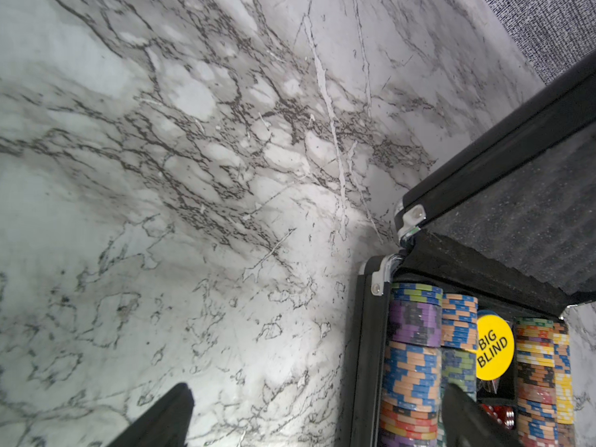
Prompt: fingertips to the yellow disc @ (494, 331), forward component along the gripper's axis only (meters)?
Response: 0.10 meters

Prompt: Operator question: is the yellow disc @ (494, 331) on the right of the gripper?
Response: yes

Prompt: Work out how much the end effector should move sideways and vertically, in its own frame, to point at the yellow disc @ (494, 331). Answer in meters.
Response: 0.15 meters to the right; 0.07 meters down

